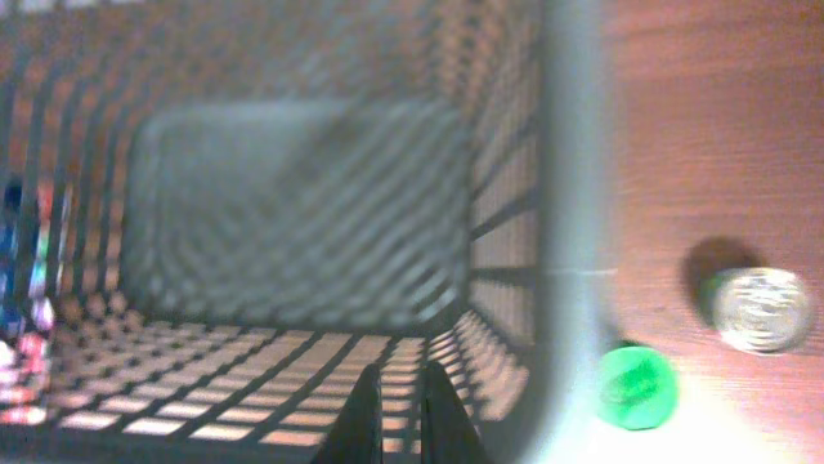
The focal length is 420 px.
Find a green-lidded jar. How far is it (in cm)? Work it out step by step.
Position in the image: (639, 379)
Endpoints: (638, 346), (638, 429)
Apparent size = 429 - 346 = 83 px
Real size ≈ 6.4 cm
Depth = focal length × real size / apparent size = 420 × 6.4 / 83 = 32.4 cm
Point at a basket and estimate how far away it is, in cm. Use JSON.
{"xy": [316, 161], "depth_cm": 43.0}
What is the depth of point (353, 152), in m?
0.426
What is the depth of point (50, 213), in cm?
38.7
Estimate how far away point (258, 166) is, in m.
0.438
